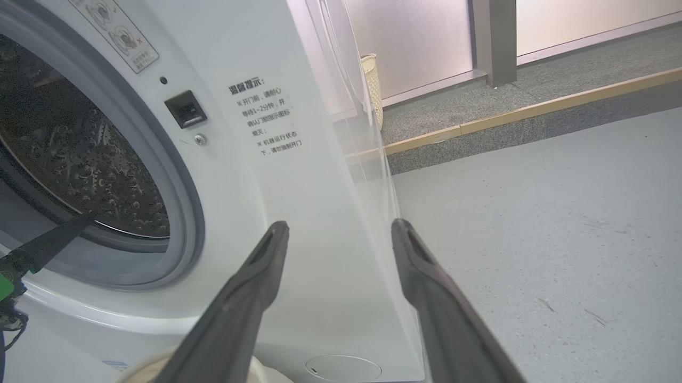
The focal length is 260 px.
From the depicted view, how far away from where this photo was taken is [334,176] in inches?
7.25

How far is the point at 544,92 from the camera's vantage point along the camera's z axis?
777mm

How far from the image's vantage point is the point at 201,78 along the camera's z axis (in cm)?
15.6

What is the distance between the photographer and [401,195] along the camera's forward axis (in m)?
0.821

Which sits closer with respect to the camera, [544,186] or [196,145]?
[196,145]

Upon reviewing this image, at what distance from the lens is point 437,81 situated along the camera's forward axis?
1.051 meters

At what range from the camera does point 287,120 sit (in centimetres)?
16.4

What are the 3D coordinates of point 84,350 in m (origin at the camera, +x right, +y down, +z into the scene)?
(-0.465, 0.294, 0.462)

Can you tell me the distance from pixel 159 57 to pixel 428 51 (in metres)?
1.055

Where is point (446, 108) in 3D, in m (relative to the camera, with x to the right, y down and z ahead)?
(0.384, -0.293, 0.922)

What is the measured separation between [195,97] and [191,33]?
1.88 inches

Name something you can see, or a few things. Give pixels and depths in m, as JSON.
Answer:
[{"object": "white front-loading washing machine", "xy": [319, 175], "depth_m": 0.185}]

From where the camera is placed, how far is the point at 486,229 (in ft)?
1.990

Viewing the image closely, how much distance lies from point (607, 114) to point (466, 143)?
39.7 centimetres

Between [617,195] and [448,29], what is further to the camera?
[448,29]

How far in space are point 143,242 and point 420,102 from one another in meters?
0.969

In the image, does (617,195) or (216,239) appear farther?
(617,195)

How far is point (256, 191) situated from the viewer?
0.201 meters
